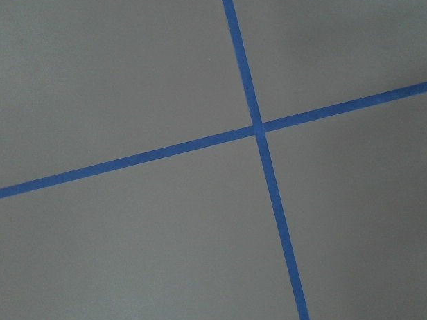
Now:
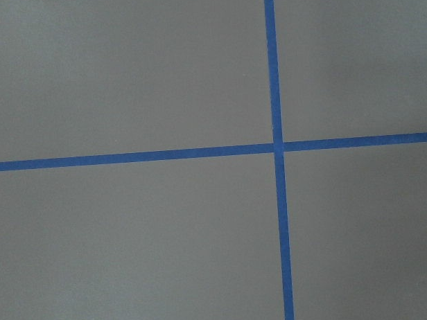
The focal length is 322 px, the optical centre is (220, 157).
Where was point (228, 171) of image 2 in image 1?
[211, 163]
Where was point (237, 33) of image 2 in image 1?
[194, 17]
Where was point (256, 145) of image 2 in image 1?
[235, 130]
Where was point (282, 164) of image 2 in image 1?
[265, 146]
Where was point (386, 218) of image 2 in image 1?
[382, 182]
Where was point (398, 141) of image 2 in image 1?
[382, 100]
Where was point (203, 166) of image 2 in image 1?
[184, 162]
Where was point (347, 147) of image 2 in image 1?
[330, 115]
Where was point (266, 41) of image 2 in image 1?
[226, 19]
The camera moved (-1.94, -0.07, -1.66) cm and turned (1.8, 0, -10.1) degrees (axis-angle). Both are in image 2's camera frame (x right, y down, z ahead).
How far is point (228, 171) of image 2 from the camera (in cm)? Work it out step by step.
Same point in image 1: (211, 163)
Lens distortion: small
Without the rotation = (211, 163) rotated by (-1.8, 0, 10.1) degrees = (209, 171)
Shift in x = 209 - 228 = -19 px
Pixels from centre = 209 - 220 = -11 px
Depth = (focal length * move right - pixels from centre * move ahead) / shift = (322 * (-1.94) - (-11) * (-1.66)) / (-19) = (-624.68 - 18.26) / (-19) = -642.94 / (-19) = 33.8 cm
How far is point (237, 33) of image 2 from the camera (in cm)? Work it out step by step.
Same point in image 1: (194, 17)
Lens distortion: small
Without the rotation = (194, 17) rotated by (-1.8, 0, 10.1) degrees = (218, 26)
Shift in x = 218 - 237 = -19 px
Pixels from centre = 218 - 220 = -2 px
Depth = (focal length * move right - pixels from centre * move ahead) / shift = (322 * (-1.94) - (-2) * (-1.66)) / (-19) = (-624.68 - 3.32) / (-19) = -628 / (-19) = 33.1 cm
